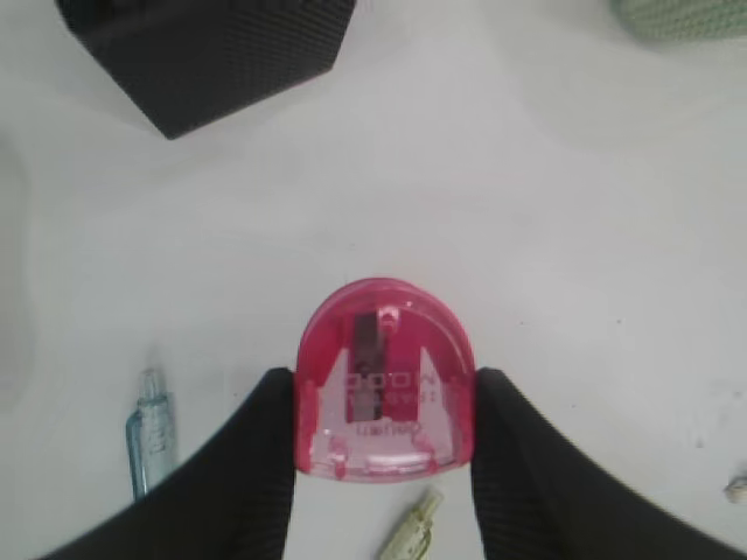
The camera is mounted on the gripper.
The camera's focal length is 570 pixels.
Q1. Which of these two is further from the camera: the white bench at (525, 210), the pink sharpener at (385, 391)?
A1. white bench

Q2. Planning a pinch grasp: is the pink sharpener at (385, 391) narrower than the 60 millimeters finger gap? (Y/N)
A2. Y

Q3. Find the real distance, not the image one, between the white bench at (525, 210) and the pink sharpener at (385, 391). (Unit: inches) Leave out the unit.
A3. 6.1

